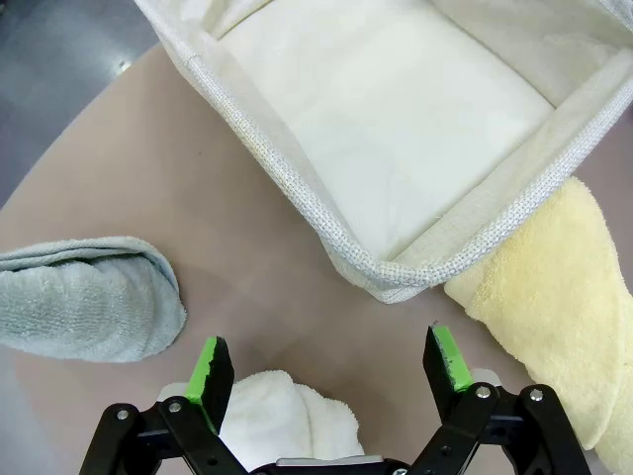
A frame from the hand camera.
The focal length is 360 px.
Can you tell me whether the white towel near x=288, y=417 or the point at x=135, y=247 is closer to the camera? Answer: white towel near x=288, y=417
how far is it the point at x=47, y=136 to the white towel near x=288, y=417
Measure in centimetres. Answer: 185.1
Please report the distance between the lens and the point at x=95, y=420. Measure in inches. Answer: 10.3
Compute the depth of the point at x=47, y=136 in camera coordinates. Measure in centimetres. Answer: 134.7
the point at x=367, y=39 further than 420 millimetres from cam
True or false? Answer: false
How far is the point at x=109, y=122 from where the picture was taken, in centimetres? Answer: 29.4
